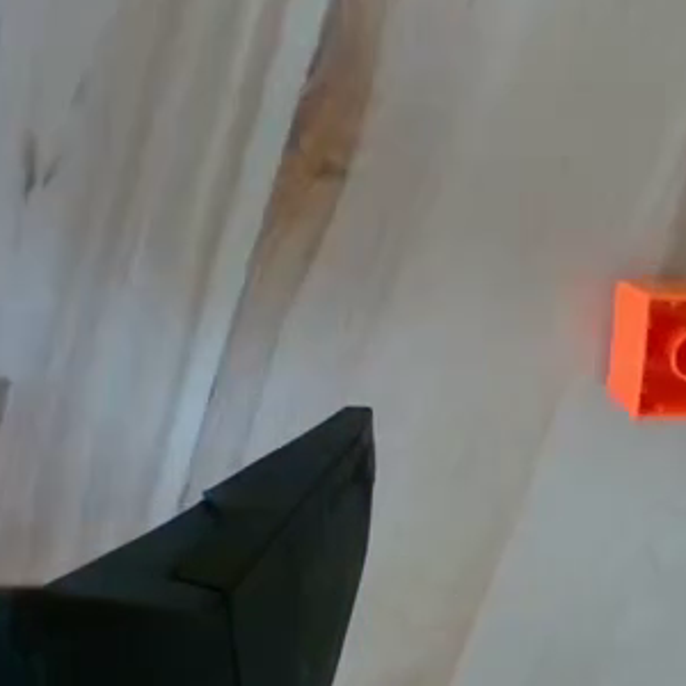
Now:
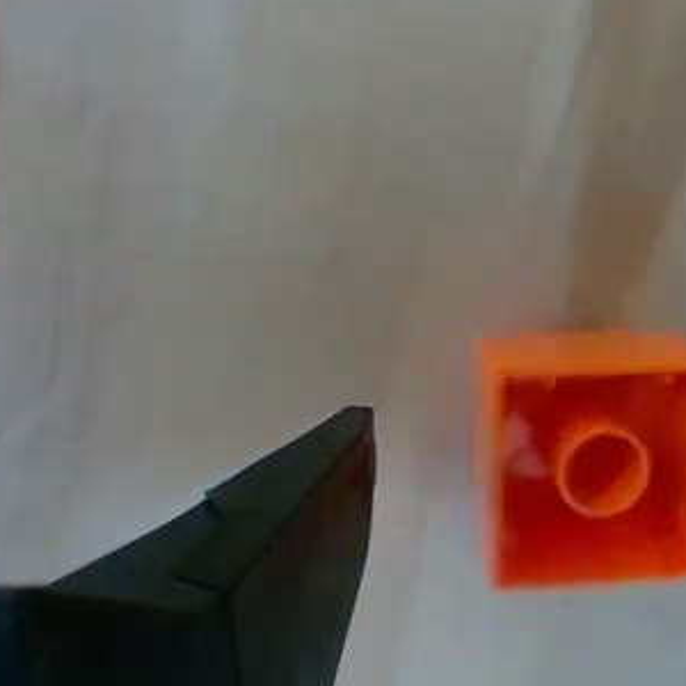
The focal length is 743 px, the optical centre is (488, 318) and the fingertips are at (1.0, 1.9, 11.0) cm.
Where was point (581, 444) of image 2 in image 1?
[684, 339]
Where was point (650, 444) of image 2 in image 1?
out of view
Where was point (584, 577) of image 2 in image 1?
[685, 411]
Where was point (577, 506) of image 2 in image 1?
[680, 374]
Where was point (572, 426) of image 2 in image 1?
[677, 329]
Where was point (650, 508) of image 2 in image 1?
out of view
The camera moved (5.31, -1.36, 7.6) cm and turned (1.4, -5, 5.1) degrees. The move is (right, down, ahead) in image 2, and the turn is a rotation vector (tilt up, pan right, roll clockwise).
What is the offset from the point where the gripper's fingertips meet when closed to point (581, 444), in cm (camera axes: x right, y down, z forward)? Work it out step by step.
Match in image 1: (684, 339)
Lens distortion: small
Corrected for the turn = (684, 339) rotated by (-1.4, 5, -5.1) degrees = (757, 337)
Disparity in x = 757 - 581 = 176 px
Pixels from centre = 757 - 488 = 269 px
Depth = (focal length × move right - pixels from centre × move ahead) / disparity = (743 × 5.31 - 269 × 7.6) / 176 = (3945.33 - 2044.4) / 176 = 1900.93 / 176 = 10.8 cm
Right of the camera = (x - centre x) × depth / focal length = (581 - 488) × 10.8 / 743 = 1.4 cm
Down from the camera = (y - centre y) × depth / focal length = (444 - 318) × 10.8 / 743 = 1.8 cm
From the fingertips = (right, down, depth) - fingertips = (1.4, 1.8, 10.8) - (1.0, 1.9, 11.0) = (0.4, -0.1, -0.2) cm
If I closed now, would that point be between the fingertips? yes
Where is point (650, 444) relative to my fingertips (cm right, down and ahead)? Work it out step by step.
Match in image 1: out of view, so can't triangulate
Depth ≈ 10.6 cm
Right of the camera = (x - centre x) × depth / focal length = (650 - 488) × 10.6 / 743 = 2.3 cm
Down from the camera = (y - centre y) × depth / focal length = (444 - 318) × 10.6 / 743 = 1.8 cm
From the fingertips = (right, down, depth) - fingertips = (2.3, 1.8, 10.6) - (1.0, 1.9, 11.0) = (1.3, -0.1, -0.4) cm
If I closed now, would that point be between the fingertips? yes
